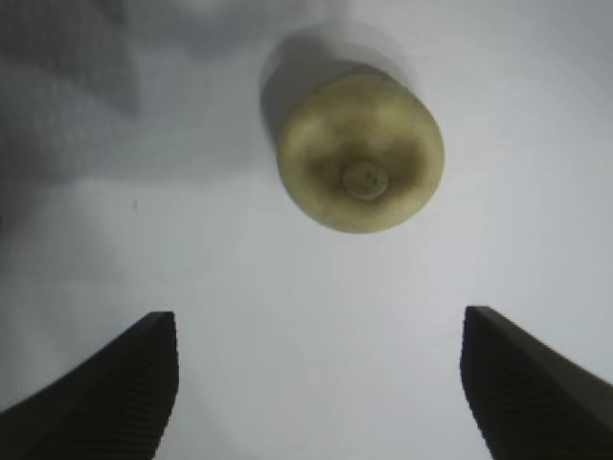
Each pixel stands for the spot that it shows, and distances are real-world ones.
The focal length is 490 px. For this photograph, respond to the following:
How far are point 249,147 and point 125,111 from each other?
0.051 metres

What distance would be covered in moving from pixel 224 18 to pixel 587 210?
7.20 inches

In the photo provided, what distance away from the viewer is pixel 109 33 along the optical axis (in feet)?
0.632

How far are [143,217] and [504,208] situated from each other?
162mm

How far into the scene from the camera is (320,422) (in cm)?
25.3

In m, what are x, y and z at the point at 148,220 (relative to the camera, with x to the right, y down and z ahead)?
(-0.070, 0.001, 0.214)

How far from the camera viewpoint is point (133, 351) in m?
0.097

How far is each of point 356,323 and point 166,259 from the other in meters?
0.095

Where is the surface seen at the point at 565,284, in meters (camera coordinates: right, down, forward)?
(0.125, 0.032, 0.242)

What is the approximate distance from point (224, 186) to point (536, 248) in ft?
0.490

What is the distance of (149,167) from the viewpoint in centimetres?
20.8

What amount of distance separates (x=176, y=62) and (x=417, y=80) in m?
0.099

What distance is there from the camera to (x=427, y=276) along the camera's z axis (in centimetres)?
23.4

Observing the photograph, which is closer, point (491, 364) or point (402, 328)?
point (491, 364)

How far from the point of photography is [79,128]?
20.2 cm

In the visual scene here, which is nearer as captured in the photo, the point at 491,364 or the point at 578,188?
the point at 491,364

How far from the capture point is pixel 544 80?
0.211 meters

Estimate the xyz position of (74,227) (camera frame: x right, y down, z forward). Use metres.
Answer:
(-0.101, 0.004, 0.212)

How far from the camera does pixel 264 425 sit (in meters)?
0.250

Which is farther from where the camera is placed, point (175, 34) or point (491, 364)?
point (175, 34)

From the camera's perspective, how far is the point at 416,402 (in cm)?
25.5
